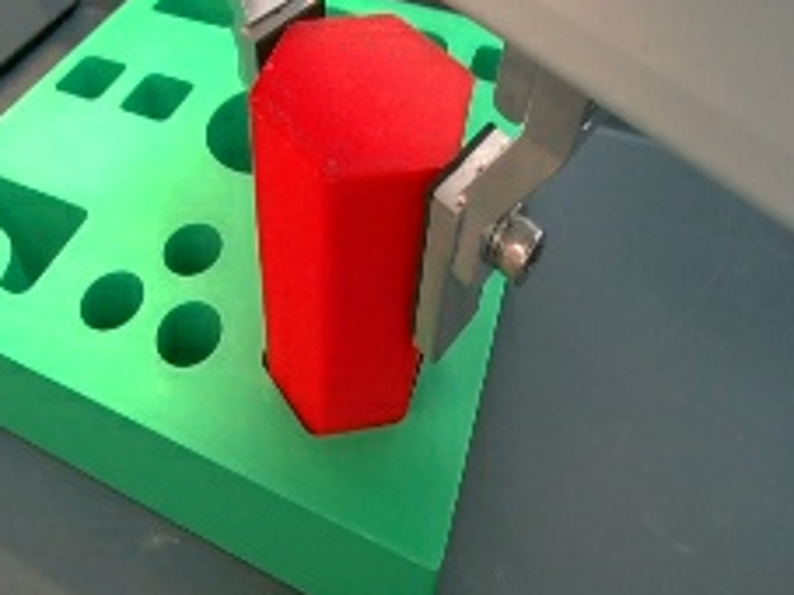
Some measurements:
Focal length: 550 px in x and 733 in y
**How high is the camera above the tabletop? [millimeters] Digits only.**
185

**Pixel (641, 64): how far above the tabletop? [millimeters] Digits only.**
152

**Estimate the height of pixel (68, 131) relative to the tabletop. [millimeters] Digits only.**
49

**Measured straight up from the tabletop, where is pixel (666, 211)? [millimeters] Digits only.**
0

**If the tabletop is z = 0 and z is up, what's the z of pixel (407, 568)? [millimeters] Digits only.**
43

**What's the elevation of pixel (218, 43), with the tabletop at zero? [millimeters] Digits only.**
49

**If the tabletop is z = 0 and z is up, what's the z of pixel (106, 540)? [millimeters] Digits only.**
0

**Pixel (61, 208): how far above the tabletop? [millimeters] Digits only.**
45

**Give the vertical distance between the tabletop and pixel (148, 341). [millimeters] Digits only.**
48

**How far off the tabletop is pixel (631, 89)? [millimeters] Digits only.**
149

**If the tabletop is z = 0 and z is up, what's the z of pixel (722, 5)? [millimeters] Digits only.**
158

